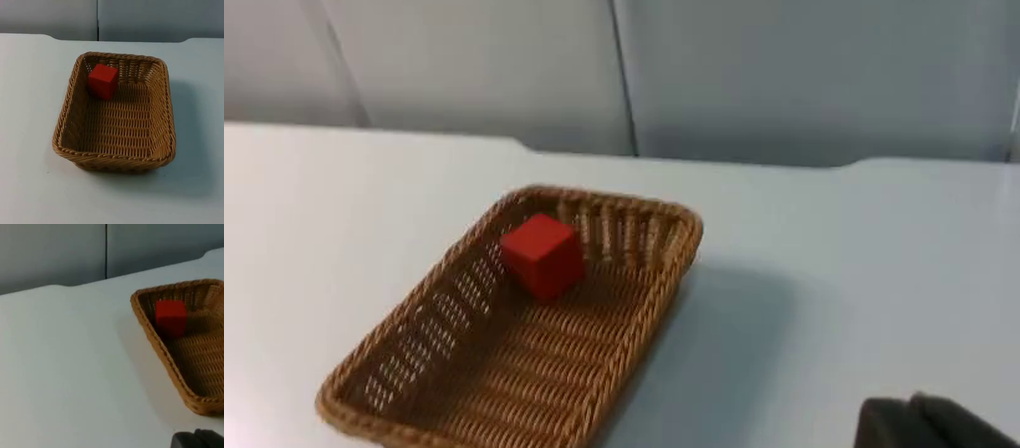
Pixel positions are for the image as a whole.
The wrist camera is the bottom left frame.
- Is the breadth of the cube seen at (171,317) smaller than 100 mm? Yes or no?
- Yes.
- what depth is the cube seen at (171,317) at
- The camera is separated from the cube seen at (171,317) by 592 mm.
